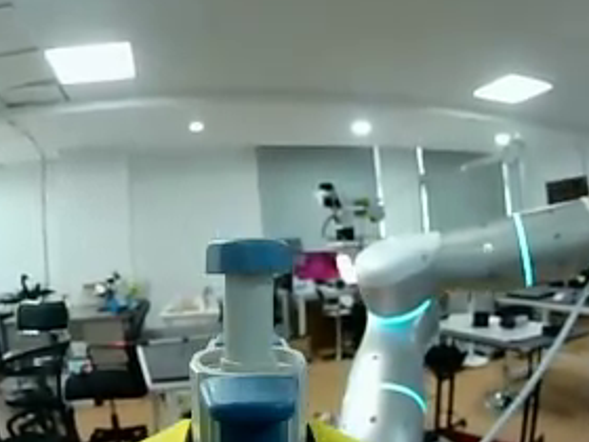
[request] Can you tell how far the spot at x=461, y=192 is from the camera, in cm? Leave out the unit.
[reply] 642.6
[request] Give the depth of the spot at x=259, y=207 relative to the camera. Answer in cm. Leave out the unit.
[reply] 555.4
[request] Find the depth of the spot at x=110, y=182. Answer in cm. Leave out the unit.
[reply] 497.2
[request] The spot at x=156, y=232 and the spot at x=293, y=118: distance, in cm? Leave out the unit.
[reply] 207.8
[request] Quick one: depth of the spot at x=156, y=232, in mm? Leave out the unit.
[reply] 5107
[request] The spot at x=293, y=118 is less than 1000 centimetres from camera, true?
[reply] yes
